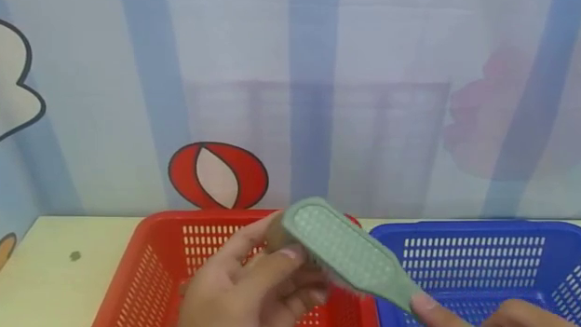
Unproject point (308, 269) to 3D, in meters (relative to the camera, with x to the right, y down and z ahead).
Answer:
(0.012, 0.080, 0.331)

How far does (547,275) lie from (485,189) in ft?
0.531

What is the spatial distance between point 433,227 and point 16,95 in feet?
1.770

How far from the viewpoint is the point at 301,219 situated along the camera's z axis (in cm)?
31.0

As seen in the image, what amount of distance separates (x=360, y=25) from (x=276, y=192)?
29.0 cm

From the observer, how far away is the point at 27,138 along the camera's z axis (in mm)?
647

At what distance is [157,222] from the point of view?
0.573 metres

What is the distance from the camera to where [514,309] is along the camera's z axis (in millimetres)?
248

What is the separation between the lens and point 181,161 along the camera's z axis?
667 mm

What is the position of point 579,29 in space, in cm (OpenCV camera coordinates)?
(33.6, -17.2, 55.1)

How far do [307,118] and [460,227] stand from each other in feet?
0.777

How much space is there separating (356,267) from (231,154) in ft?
1.320

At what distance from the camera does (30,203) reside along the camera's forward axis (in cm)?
69.2

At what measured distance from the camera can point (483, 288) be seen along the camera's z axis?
0.593m

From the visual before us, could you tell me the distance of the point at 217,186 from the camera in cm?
68.6

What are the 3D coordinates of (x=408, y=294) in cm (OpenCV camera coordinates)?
(6.6, 8.1, 26.9)

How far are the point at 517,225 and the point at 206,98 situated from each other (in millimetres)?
412

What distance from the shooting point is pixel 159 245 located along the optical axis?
574mm
